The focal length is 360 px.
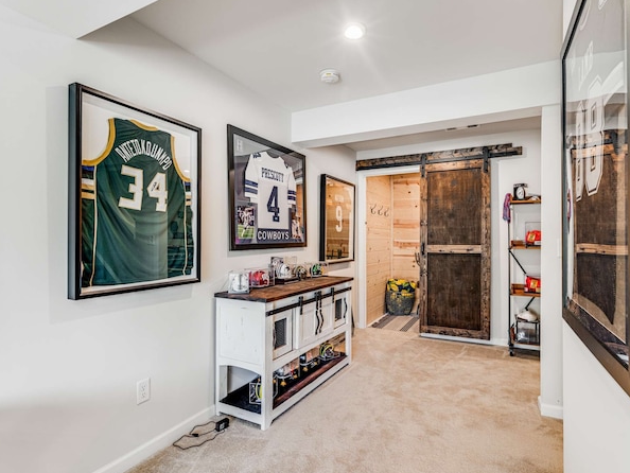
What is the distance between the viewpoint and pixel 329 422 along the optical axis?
2358 mm

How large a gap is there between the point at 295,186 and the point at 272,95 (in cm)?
81

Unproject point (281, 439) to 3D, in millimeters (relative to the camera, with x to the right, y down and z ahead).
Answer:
(-203, 1237, 2163)

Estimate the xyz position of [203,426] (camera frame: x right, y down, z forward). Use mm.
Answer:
(-723, 1232, 2303)

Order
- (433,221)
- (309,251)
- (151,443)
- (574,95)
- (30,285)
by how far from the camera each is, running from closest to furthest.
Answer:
1. (574,95)
2. (30,285)
3. (151,443)
4. (309,251)
5. (433,221)

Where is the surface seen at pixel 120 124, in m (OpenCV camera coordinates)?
(-1.00, -0.58, 1.87)

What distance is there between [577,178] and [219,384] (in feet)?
7.76

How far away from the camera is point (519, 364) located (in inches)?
136

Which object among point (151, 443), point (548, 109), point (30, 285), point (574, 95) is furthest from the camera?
point (548, 109)

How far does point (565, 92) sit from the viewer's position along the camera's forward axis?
1.46 meters

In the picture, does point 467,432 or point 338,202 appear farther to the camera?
point 338,202

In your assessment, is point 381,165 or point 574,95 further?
point 381,165

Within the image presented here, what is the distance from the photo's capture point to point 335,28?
204cm

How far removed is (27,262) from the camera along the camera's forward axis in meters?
1.53

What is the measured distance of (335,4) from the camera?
1.83 metres

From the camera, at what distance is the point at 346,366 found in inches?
132

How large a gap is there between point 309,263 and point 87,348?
211 cm

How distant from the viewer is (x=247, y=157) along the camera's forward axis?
9.13 ft

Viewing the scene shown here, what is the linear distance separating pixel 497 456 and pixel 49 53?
306 centimetres

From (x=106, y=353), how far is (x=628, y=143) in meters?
2.16

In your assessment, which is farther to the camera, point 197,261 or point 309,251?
point 309,251

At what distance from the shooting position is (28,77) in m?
1.56

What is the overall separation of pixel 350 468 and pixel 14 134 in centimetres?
223
